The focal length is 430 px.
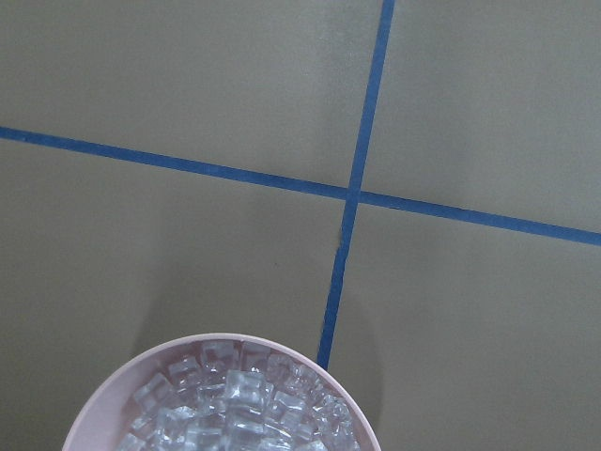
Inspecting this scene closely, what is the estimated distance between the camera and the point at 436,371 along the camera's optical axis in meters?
0.350

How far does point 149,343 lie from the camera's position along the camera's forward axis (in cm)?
36.0

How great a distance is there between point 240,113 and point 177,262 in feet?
0.453

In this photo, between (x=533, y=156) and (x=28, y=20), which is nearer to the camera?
(x=533, y=156)

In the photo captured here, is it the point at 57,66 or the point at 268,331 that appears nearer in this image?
the point at 268,331

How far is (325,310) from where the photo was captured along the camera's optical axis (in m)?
0.356

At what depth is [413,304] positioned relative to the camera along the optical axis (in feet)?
1.164

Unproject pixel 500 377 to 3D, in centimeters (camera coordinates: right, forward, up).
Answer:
(15.9, 34.8, -12.3)

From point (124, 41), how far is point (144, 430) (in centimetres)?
31.9

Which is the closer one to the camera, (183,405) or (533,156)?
(183,405)

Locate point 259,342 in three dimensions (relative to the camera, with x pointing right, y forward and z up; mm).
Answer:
(-25, 257, -70)

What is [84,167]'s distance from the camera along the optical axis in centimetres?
37.4

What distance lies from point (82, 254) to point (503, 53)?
39.6 centimetres

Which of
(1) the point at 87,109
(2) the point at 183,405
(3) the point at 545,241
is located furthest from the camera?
(1) the point at 87,109

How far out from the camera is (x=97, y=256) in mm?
367

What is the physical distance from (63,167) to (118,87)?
0.084m

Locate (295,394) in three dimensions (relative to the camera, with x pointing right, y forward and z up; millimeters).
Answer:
(-4, 301, -118)

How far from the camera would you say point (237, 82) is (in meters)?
0.375

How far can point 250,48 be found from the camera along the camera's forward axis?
0.377m

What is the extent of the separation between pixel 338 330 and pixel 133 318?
0.170m

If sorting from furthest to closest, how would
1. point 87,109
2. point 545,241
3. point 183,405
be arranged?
point 87,109
point 545,241
point 183,405

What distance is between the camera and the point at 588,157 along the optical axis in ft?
1.178

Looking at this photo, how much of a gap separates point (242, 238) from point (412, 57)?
21.1 cm
